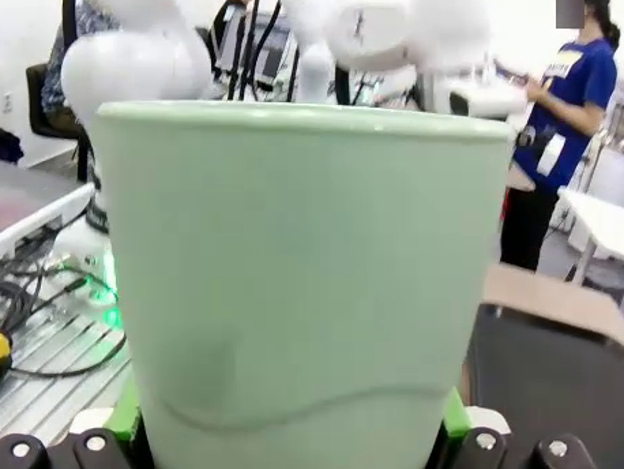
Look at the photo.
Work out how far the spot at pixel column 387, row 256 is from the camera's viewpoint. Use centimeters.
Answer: 6.7 cm
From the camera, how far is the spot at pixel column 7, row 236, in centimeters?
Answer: 71.8 cm
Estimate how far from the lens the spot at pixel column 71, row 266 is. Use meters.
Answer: 0.680 m
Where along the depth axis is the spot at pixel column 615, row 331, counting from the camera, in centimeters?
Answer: 65.9 cm
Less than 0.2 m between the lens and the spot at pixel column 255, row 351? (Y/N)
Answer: Y
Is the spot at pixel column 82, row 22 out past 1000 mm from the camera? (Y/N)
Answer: Y
